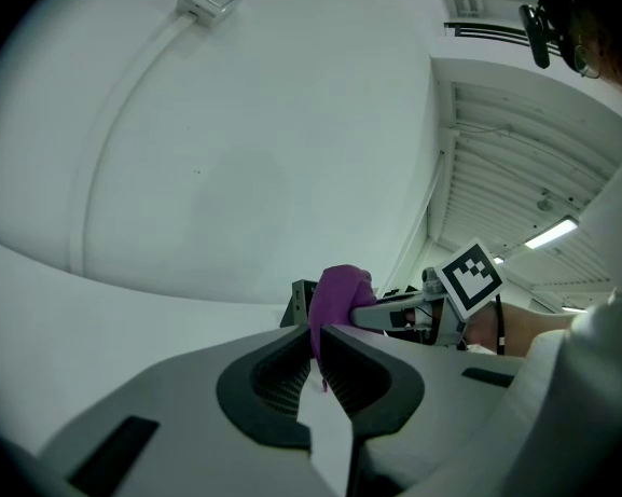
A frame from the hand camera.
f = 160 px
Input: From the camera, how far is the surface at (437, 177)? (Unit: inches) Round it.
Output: ~61 inches.
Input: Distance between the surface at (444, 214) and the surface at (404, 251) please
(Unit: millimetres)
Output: ~2482 millimetres.
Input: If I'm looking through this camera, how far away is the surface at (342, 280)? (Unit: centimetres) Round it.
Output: ~22 centimetres.
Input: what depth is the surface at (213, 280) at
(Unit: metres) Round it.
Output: ~0.34 metres.
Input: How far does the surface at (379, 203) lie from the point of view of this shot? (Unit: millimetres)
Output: ~782 millimetres.
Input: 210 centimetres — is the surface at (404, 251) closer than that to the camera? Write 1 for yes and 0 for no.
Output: 1
